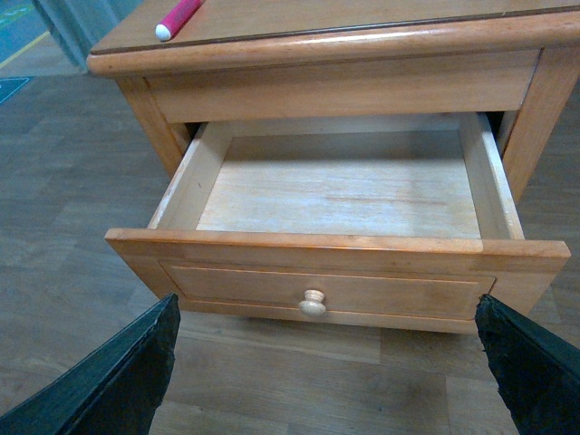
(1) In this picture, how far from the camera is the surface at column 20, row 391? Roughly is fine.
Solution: 27 in
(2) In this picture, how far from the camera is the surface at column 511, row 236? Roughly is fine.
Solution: 12 in
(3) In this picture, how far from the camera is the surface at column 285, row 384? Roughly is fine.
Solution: 24 in
